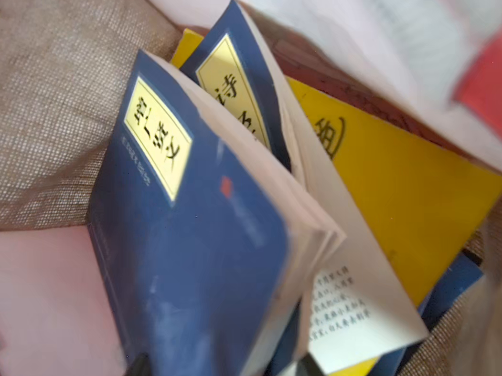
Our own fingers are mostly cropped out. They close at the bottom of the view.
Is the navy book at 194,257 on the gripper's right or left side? Left.
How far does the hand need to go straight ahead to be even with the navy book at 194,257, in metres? 0.033 metres.
